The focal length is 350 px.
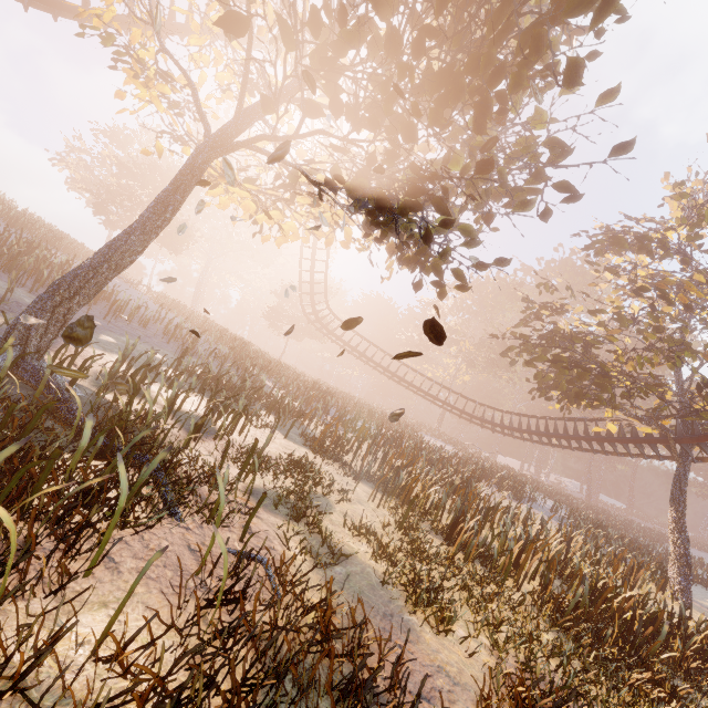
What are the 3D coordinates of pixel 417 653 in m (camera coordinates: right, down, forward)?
(0.77, 3.62, 4.28)

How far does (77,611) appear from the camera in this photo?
2602 mm

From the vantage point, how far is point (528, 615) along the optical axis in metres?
6.73

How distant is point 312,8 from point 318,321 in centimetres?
2518

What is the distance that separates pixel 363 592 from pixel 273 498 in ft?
7.12

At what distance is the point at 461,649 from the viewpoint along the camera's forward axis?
4785 millimetres

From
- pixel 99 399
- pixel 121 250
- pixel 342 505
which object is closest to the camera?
pixel 99 399

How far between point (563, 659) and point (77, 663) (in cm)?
624

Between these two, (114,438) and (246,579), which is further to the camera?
(114,438)

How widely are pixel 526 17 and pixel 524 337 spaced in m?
12.4

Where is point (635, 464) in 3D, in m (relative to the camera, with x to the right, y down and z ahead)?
(61.93, 24.21, 77.88)

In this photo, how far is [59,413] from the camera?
531 centimetres

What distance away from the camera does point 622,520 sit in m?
45.2

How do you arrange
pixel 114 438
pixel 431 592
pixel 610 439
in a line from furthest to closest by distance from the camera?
pixel 610 439 > pixel 431 592 > pixel 114 438

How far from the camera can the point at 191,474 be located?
595 cm

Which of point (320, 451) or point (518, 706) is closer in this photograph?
point (518, 706)

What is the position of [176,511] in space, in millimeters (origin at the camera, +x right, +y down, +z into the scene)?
(-2298, 2040, 4582)

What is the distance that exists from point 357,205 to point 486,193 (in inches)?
113

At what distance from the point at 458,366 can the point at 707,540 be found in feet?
194

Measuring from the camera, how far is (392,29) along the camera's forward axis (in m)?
4.46

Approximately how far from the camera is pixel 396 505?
10219 mm

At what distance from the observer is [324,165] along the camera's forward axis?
9953 millimetres

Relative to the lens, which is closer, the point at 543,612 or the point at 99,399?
the point at 99,399
